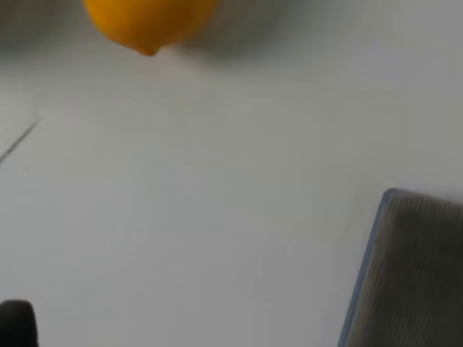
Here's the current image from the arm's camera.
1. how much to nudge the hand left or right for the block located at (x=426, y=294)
Right by 7.5 cm.
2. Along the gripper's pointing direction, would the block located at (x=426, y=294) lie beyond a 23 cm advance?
Nope.
